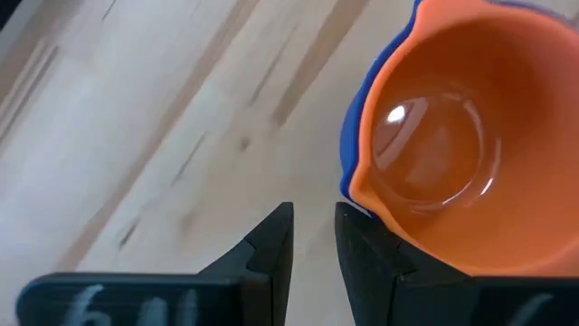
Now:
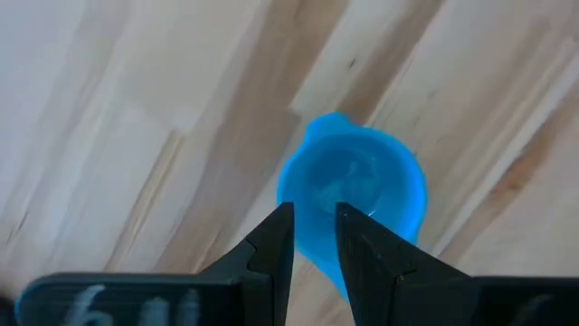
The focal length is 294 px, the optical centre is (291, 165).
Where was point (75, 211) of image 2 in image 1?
out of view
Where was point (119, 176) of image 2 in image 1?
out of view
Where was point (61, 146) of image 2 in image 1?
out of view
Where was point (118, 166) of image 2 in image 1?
out of view
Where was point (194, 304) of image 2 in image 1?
on the gripper
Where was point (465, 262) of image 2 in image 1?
out of view
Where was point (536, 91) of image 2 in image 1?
out of view
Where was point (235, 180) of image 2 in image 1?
out of view
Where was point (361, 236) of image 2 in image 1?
on the gripper
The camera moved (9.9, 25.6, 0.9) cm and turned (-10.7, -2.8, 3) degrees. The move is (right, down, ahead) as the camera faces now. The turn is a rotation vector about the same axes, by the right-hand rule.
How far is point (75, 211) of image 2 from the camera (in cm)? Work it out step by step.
Match in image 1: out of view, so can't triangulate
Depth ≈ 19.8 cm
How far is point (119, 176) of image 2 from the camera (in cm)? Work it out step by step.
Match in image 1: out of view, so can't triangulate
Depth ≈ 19.2 cm
